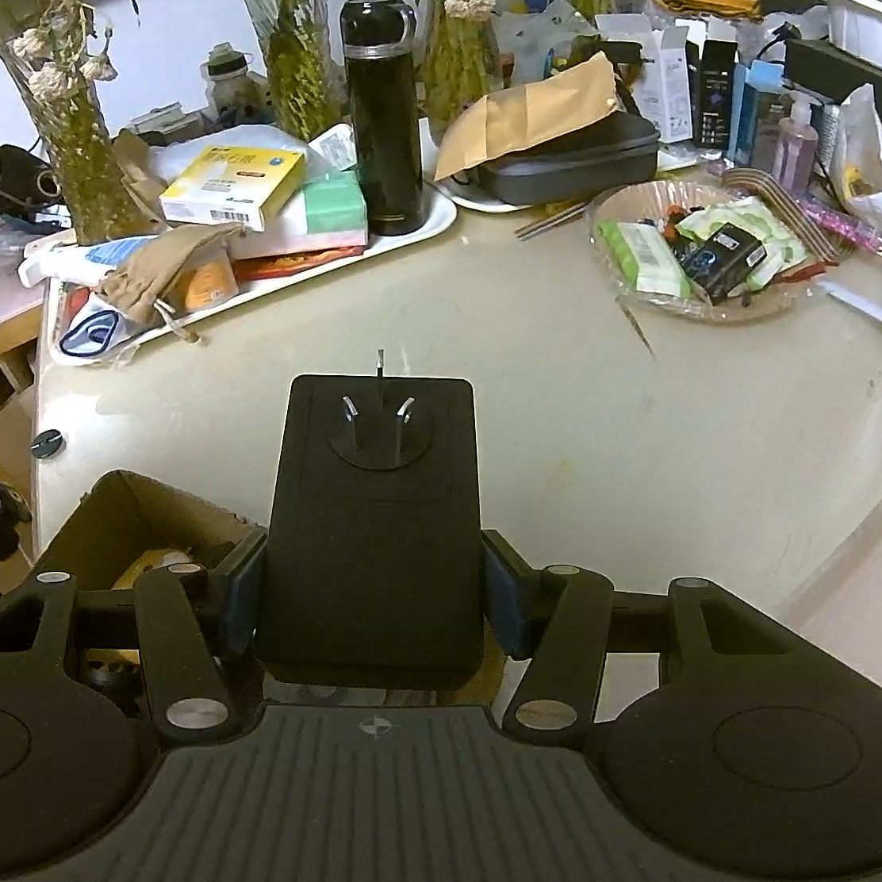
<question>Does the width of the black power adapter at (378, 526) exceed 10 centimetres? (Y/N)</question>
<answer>N.</answer>
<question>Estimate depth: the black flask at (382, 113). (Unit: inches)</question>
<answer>Approximately 20 inches.</answer>
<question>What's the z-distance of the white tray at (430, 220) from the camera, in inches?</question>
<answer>Approximately 23 inches.</answer>
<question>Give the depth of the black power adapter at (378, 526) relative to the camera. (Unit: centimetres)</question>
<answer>Approximately 13 centimetres.</answer>
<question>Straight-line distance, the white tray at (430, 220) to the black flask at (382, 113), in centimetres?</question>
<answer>Approximately 13 centimetres.</answer>
